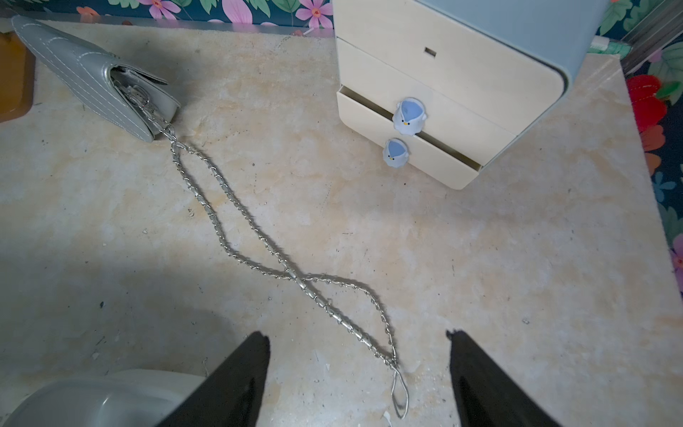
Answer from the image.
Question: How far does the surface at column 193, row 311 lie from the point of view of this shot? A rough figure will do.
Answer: approx. 259mm

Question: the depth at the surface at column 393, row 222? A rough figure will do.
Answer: approx. 284mm

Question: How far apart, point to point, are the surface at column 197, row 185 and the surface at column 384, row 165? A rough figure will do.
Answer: approx. 234mm

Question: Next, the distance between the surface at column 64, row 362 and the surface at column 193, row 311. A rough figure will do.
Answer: approx. 133mm

